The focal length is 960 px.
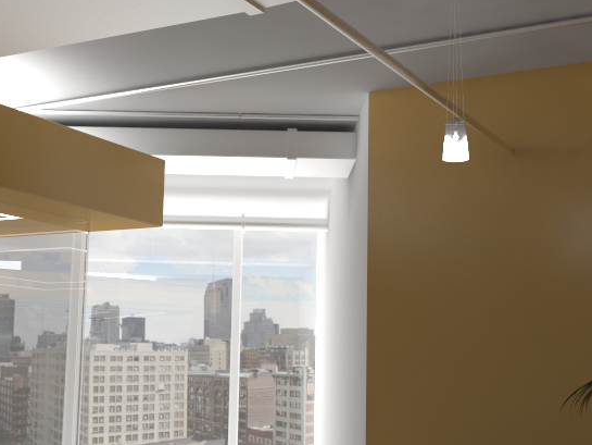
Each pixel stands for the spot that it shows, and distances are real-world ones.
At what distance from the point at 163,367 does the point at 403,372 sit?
8.77 m

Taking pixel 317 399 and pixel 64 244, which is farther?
pixel 317 399

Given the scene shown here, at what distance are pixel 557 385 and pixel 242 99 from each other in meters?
4.00

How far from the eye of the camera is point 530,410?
8.12m

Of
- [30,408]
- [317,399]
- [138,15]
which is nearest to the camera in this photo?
[138,15]

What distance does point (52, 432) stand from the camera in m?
8.92

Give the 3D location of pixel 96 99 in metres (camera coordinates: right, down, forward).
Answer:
(-1.97, -1.21, 9.41)

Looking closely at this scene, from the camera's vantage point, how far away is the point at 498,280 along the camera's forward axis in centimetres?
840

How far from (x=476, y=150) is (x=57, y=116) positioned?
4503 mm

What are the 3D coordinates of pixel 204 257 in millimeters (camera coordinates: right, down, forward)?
(-1626, 618, 17053)

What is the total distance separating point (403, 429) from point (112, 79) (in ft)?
13.6

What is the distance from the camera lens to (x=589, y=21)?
725 cm

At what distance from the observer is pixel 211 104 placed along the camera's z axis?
9.76 m

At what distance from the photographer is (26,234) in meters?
8.78

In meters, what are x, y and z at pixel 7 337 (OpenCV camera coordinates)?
(-2.59, 1.03, 8.48)

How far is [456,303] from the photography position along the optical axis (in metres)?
8.54

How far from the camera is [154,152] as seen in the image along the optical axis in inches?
404

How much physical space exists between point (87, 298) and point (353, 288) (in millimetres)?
7889

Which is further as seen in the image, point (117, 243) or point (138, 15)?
point (117, 243)

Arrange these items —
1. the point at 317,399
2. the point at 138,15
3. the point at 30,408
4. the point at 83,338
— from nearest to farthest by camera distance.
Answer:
the point at 138,15
the point at 30,408
the point at 83,338
the point at 317,399

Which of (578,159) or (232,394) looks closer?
(578,159)

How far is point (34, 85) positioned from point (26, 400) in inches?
118

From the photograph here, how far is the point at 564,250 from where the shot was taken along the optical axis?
26.8 feet
